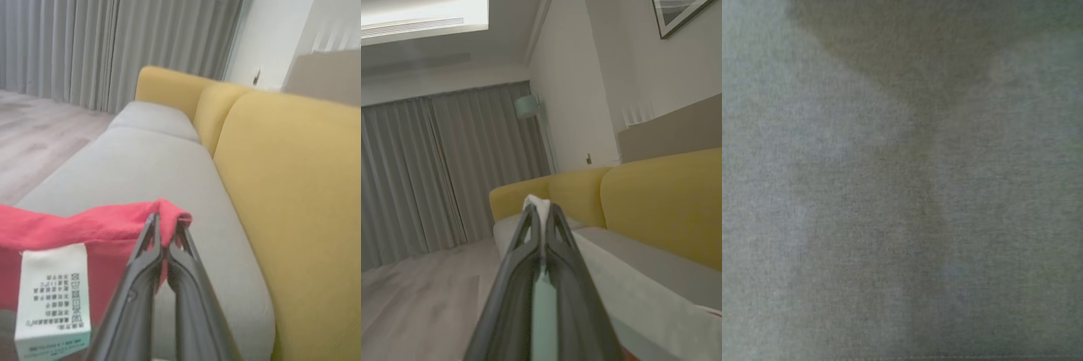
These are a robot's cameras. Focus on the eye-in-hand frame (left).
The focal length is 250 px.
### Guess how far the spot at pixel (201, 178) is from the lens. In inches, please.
32.7 inches

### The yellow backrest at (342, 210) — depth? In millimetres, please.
404 millimetres

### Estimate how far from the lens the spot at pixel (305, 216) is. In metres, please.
0.482 metres

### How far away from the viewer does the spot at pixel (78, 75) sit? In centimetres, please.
314.9 centimetres

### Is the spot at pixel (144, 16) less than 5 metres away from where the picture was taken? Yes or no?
yes

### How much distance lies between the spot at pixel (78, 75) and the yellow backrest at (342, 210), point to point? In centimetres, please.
344.9 centimetres

